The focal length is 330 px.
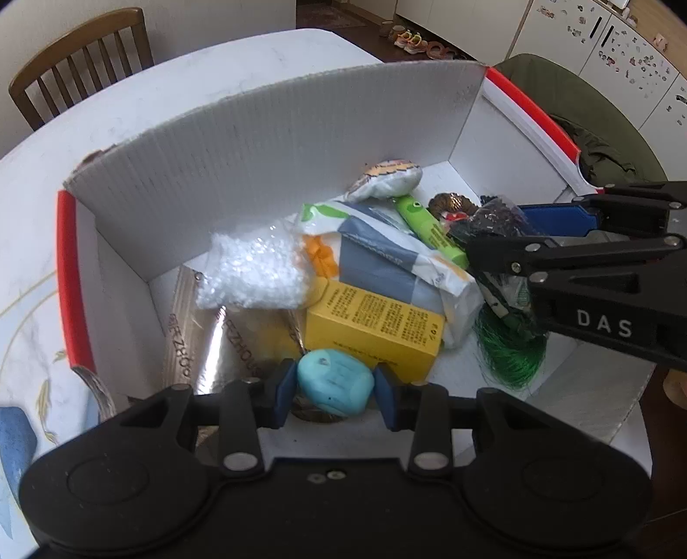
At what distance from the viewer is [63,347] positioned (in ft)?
0.568

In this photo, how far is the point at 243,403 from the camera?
85mm

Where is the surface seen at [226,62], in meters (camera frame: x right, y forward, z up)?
(-0.150, 0.332, 0.284)

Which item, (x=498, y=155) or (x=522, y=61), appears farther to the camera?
(x=522, y=61)

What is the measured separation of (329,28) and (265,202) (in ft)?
8.104

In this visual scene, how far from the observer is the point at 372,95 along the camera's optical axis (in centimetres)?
17.3

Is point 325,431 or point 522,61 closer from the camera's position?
point 325,431

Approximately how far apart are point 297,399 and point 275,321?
0.144 ft

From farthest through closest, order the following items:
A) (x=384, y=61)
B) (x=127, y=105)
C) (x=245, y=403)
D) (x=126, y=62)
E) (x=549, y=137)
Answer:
(x=384, y=61)
(x=126, y=62)
(x=127, y=105)
(x=549, y=137)
(x=245, y=403)

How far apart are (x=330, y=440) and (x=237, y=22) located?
1.243 m

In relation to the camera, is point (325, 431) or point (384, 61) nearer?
point (325, 431)

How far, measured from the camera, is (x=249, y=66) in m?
0.328

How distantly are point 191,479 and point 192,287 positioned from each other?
12.5cm

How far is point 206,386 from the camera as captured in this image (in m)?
0.140

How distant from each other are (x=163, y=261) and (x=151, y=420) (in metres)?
0.149

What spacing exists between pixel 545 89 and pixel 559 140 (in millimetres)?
473

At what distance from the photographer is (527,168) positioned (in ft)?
0.649

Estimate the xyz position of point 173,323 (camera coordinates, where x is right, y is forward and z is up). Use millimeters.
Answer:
(-87, 148, -22)

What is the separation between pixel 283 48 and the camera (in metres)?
0.353

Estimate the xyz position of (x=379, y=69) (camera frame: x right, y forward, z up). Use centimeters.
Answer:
(2.1, 15.8, 12.1)

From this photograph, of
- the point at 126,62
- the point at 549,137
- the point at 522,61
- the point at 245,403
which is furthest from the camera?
the point at 126,62

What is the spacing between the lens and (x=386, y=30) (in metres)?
1.827

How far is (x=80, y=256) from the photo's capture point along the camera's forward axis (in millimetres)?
103
